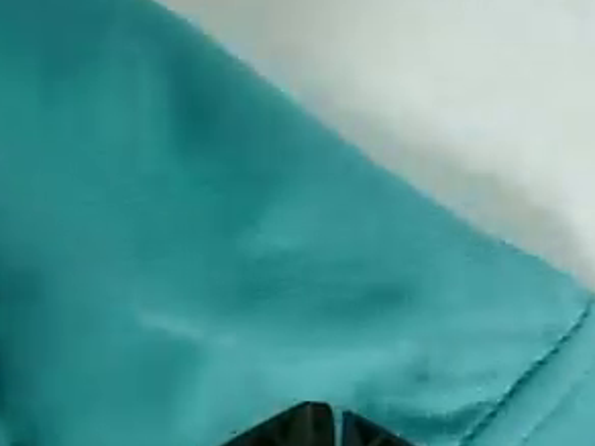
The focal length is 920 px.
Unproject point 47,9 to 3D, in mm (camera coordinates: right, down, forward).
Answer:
(-46, -39, 178)

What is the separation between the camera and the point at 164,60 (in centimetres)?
18.0

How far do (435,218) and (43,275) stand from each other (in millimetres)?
79

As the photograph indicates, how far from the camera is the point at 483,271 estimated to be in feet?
0.611

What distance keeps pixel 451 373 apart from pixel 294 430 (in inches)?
3.10

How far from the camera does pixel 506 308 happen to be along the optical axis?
0.188 metres

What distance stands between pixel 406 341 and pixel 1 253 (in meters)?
0.083

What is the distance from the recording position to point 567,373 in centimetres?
19.3

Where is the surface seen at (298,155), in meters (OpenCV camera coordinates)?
(0.000, -0.013, 0.182)

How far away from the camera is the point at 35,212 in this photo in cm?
18.4

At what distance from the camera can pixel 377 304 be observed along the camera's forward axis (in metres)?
0.188

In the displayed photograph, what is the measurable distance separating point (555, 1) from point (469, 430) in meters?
0.090

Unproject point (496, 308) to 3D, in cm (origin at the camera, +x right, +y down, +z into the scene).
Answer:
(4.1, 1.8, 18.8)

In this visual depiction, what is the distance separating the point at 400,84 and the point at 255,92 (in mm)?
28

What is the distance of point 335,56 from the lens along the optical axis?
182mm

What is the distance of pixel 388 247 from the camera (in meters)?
0.186

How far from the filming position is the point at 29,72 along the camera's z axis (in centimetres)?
17.9
